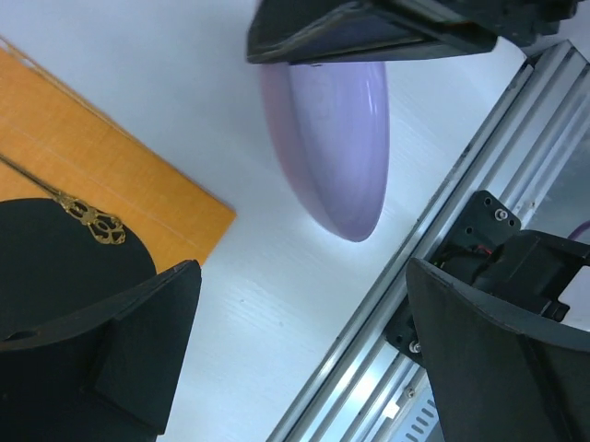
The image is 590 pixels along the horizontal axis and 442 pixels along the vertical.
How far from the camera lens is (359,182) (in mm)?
232

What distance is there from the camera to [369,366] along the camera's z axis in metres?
0.377

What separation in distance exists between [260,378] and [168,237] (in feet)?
0.536

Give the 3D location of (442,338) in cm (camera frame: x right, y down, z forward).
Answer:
(4.4, 3.6, 11.0)

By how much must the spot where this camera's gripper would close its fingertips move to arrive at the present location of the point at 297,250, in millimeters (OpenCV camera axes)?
(-3, 10, 206)

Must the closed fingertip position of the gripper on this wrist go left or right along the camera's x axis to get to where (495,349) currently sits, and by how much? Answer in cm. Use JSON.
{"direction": "right", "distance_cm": 4.3}

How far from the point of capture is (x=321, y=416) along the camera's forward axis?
36.7cm

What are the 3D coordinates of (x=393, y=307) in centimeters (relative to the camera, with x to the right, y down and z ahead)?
(9.9, 9.0, 38.0)

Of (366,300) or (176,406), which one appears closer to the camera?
(176,406)

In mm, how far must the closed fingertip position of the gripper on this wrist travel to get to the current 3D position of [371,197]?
113

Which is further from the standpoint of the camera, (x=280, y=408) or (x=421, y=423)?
(x=421, y=423)

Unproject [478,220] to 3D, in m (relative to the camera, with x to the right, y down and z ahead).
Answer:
(0.197, -0.001, 0.393)

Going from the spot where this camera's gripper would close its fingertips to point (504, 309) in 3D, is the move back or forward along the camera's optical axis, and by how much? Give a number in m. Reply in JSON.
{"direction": "back", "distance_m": 0.059}

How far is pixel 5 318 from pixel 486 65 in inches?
20.75

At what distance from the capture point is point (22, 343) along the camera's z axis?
0.064 metres

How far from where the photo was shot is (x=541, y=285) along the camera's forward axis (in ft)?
0.830

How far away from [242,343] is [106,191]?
18.5cm

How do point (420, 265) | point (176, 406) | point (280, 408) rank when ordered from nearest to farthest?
point (420, 265), point (176, 406), point (280, 408)

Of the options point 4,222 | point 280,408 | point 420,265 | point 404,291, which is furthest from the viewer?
point 404,291

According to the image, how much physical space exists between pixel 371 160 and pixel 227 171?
149mm

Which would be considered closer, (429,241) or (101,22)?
(101,22)

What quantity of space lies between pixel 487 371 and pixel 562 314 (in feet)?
0.665

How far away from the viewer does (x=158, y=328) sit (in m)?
0.107

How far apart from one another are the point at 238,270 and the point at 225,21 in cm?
23.1

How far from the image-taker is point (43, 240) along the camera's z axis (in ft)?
0.979

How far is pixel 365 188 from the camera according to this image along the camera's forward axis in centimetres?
23.7

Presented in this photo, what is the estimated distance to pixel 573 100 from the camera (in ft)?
1.393
